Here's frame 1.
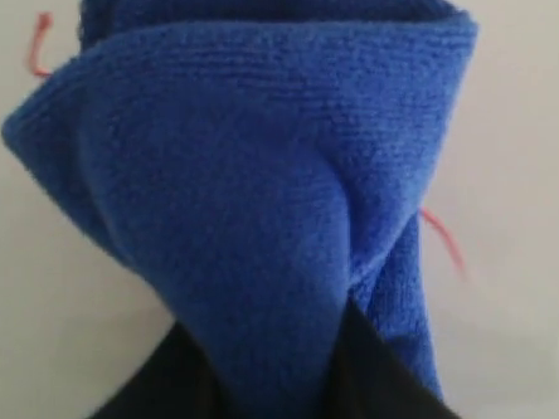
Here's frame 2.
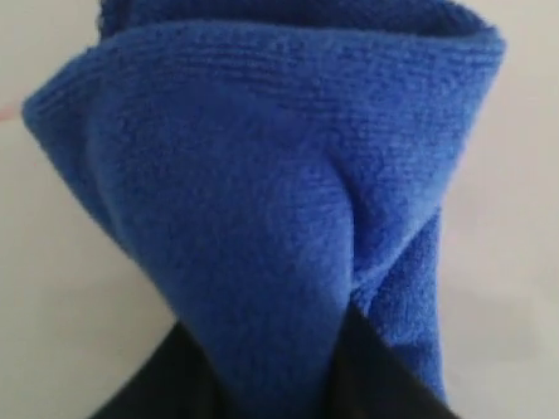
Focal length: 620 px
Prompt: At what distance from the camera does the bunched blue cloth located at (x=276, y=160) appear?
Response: About 8.8 centimetres.

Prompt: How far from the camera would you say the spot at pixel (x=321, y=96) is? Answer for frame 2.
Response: The camera is 9.0 centimetres from the spot at pixel (x=321, y=96).

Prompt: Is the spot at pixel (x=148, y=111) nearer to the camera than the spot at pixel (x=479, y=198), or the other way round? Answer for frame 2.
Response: The spot at pixel (x=148, y=111) is nearer.

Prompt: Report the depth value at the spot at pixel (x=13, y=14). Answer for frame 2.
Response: About 14.1 centimetres.

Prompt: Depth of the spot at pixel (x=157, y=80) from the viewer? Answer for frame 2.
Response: The depth is 8.8 centimetres.

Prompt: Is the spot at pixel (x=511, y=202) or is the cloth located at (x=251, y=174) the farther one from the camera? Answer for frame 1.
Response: My answer is the spot at pixel (x=511, y=202).

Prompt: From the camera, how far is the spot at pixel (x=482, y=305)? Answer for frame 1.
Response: About 13.8 centimetres from the camera.

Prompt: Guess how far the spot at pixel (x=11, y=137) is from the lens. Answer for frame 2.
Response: Close to 14.3 centimetres.

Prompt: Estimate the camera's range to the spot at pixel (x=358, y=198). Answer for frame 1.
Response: The camera is 9.3 centimetres from the spot at pixel (x=358, y=198).

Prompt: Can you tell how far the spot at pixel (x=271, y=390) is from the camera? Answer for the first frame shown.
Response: Close to 8.2 centimetres.

